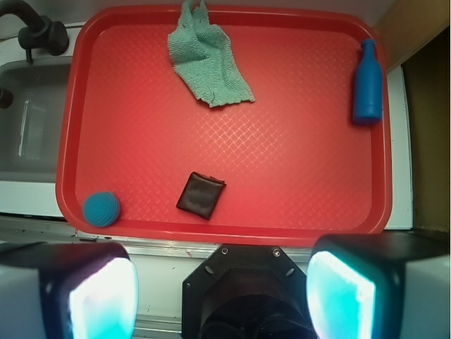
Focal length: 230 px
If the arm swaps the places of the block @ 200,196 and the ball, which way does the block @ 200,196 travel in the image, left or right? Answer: Left
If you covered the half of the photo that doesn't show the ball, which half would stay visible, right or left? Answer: Left
